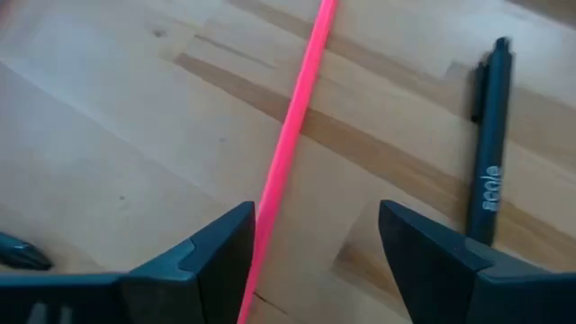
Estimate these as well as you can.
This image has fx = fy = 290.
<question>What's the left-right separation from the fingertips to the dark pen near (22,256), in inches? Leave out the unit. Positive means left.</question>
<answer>5</answer>
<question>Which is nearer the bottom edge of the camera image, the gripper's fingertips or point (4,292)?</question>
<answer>point (4,292)</answer>
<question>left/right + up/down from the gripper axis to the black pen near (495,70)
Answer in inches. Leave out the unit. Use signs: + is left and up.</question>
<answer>[-3, 2]</answer>
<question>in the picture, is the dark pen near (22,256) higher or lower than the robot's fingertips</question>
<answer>lower</answer>
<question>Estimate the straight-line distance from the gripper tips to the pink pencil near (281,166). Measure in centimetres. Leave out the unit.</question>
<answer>3</answer>
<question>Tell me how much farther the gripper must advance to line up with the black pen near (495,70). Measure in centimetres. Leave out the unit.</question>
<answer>5</answer>
